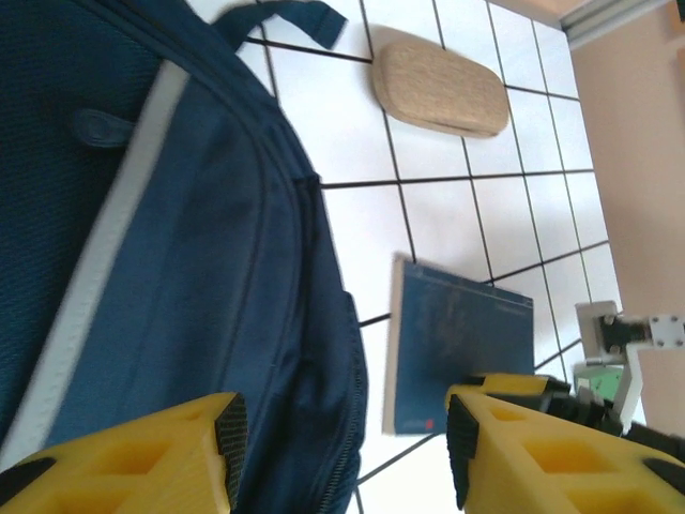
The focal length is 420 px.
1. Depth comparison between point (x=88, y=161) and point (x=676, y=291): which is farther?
It's point (x=676, y=291).
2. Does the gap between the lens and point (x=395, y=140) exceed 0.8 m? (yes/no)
No.
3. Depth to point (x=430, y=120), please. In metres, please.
Approximately 0.351 m.
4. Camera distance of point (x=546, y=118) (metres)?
It's 0.517 m away.
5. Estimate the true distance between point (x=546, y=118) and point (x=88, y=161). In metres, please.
Best guess: 0.524 m.
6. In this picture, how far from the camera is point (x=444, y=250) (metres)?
Close to 0.365 m.
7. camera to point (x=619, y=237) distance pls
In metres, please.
0.616 m from the camera.
